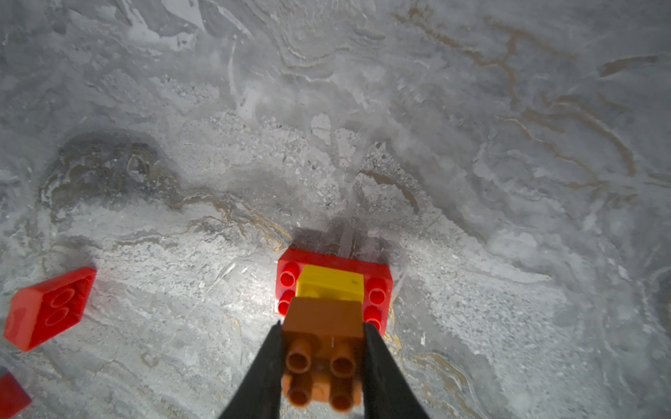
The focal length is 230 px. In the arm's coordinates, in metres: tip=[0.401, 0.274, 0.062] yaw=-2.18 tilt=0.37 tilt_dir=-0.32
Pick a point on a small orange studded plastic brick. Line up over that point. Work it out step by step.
Small orange studded plastic brick: at (322, 315)
Spot straight below the gripper: (327, 338)
Gap right in the picture ≈ -0.001 m
Gap up in the picture ≈ 0.012 m
Picture right, in the arm's axes = (cos(yaw), sin(yaw)) = (cos(-2.18), sin(-2.18)) = (-0.572, -0.820)
Picture up, in the arm's axes = (-sin(yaw), cos(yaw)) = (0.820, -0.572)
Move = gap right * picture right + gap up * picture up = -0.001 * (-0.572, -0.820) + 0.012 * (0.820, -0.572) = (0.010, -0.006) m
Target = tip + move = (0.401, 0.274) + (0.010, -0.006) = (0.411, 0.268) m
Length of the move = sqrt(0.010^2 + (-0.006)^2) = 0.012 m
Lined up before the move (within 0.02 m)? 0.012 < 0.02, so yes
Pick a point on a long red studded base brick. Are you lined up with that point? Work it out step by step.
Long red studded base brick: at (333, 259)
Spot straight below the gripper: (327, 338)
Gap right in the picture ≈ -0.001 m
Gap up in the picture ≈ 0.015 m
Picture right, in the arm's axes = (cos(yaw), sin(yaw)) = (cos(-2.18), sin(-2.18)) = (-0.572, -0.820)
Picture up, in the arm's axes = (-sin(yaw), cos(yaw)) = (0.820, -0.572)
Move = gap right * picture right + gap up * picture up = -0.001 * (-0.572, -0.820) + 0.015 * (0.820, -0.572) = (0.013, -0.008) m
Target = tip + move = (0.401, 0.274) + (0.013, -0.008) = (0.414, 0.266) m
Length of the move = sqrt(0.013^2 + (-0.008)^2) = 0.015 m
Lined up (within 0.02 m)? 0.015 < 0.02, so yes
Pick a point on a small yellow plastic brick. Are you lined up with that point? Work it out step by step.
Small yellow plastic brick: at (328, 282)
Spot straight below the gripper: (327, 338)
Gap right in the picture ≈ -0.001 m
Gap up in the picture ≈ 0.017 m
Picture right, in the arm's axes = (cos(yaw), sin(yaw)) = (cos(-2.18), sin(-2.18)) = (-0.572, -0.820)
Picture up, in the arm's axes = (-sin(yaw), cos(yaw)) = (0.820, -0.572)
Move = gap right * picture right + gap up * picture up = -0.001 * (-0.572, -0.820) + 0.017 * (0.820, -0.572) = (0.015, -0.009) m
Target = tip + move = (0.401, 0.274) + (0.015, -0.009) = (0.416, 0.265) m
Length of the move = sqrt(0.015^2 + (-0.009)^2) = 0.017 m
Lined up (within 0.02 m)? 0.017 < 0.02, so yes
